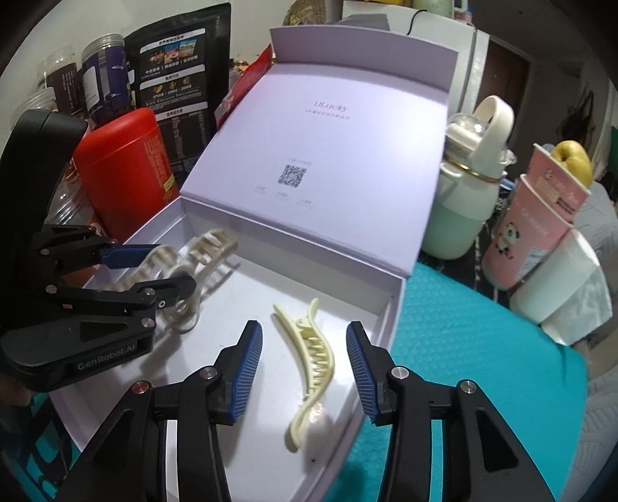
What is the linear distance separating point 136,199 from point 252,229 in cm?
12.5

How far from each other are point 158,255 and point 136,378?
4.17 inches

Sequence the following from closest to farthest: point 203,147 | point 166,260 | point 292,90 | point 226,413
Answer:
point 226,413, point 166,260, point 292,90, point 203,147

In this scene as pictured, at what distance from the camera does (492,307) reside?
0.630 ft

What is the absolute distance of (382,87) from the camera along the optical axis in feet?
0.62

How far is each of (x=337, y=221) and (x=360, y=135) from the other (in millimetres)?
84

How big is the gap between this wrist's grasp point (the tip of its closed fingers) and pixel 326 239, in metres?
0.07

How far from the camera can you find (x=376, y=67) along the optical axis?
7.66 inches

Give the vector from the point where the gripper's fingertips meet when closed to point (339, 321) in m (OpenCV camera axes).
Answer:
(0.028, 0.011, 0.061)

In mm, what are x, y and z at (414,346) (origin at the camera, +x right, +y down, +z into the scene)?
(92, 70, 176)

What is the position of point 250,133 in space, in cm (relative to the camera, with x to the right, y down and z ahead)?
(-5.3, -12.9, 20.5)

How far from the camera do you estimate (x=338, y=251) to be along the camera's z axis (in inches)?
6.56

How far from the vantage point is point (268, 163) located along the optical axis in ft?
0.63

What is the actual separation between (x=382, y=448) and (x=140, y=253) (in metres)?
0.23

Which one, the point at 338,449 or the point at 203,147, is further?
the point at 203,147

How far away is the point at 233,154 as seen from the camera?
0.665ft

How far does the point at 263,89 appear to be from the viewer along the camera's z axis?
219 millimetres

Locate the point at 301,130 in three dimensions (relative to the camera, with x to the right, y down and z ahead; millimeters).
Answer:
(-3, -121, 193)

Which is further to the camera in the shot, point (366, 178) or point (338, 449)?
point (366, 178)

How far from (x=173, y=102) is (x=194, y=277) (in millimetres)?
214

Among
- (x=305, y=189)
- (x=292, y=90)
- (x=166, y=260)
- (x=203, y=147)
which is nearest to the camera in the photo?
(x=166, y=260)

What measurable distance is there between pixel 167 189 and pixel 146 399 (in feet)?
0.71

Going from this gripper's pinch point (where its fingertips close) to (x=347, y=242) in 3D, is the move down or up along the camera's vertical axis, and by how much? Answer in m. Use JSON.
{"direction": "up", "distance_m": 0.051}

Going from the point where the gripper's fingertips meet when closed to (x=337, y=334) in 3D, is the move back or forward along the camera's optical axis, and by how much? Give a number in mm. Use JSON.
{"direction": "forward", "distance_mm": 54}

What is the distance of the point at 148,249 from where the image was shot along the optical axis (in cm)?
15.8

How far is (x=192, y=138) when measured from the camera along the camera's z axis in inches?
9.37

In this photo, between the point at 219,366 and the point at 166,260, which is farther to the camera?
the point at 166,260
